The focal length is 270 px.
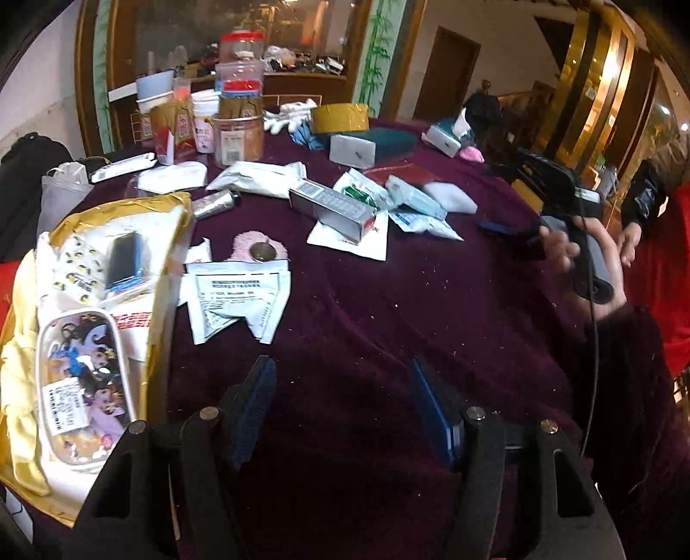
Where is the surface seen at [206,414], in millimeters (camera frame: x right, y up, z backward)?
(-43, -39, -70)

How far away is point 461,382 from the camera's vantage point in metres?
0.18

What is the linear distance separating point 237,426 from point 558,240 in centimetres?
30.9

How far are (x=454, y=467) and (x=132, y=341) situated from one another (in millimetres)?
197

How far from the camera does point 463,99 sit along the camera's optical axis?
10.625 feet

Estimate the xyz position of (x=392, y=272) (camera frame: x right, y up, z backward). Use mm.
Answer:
(48, 17, -249)

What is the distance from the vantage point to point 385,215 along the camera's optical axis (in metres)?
0.29

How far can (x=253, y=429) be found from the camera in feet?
0.26

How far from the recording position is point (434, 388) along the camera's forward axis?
8.9 cm

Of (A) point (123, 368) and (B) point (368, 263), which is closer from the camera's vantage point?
(A) point (123, 368)

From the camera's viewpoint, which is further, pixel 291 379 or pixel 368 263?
pixel 368 263

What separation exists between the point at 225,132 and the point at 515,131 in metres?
3.53

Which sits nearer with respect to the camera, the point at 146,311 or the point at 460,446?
the point at 460,446

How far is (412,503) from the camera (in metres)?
0.12

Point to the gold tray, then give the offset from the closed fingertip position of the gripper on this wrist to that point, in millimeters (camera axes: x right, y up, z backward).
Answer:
(168, 203), offset (-174, 123, -84)

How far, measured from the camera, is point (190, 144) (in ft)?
1.08

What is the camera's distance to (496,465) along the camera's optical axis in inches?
1.94

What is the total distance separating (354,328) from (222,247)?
0.14 metres
